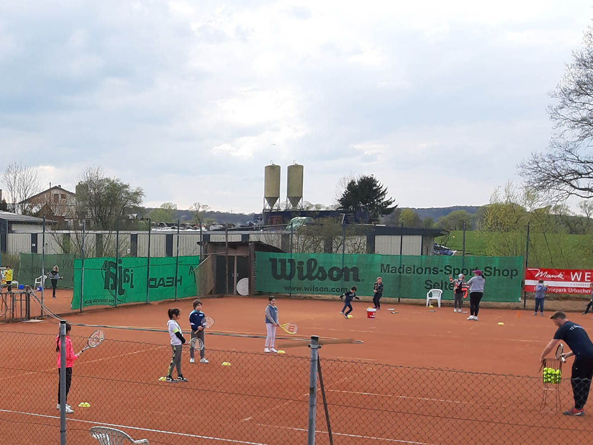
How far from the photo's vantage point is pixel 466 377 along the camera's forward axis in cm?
1290

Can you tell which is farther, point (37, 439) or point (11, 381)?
point (11, 381)

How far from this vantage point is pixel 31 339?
17446 millimetres

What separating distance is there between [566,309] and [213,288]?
17.2 m

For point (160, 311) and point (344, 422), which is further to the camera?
point (160, 311)

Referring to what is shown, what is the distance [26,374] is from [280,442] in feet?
22.2

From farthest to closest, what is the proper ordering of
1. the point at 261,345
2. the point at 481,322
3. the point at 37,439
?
1. the point at 481,322
2. the point at 261,345
3. the point at 37,439

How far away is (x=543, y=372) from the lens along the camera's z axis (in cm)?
1014

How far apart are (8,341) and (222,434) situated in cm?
1071

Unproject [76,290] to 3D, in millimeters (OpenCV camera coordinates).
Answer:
(-8536, 2641, 24474)

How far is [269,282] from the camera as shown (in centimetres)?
3404

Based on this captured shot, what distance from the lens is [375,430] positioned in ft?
29.1

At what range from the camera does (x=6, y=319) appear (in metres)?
20.7

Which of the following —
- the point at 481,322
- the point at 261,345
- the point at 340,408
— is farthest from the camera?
the point at 481,322

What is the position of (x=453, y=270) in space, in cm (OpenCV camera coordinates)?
(766, 232, 3103)

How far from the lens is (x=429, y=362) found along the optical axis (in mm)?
14763

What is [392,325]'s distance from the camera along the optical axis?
2259 cm

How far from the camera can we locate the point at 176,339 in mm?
12003

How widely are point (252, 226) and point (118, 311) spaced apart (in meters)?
45.8

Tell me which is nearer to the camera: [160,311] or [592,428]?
[592,428]

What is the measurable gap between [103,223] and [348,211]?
2939 cm

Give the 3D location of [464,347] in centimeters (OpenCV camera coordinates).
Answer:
(461, 342, 1747)

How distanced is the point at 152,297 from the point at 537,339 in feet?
54.3
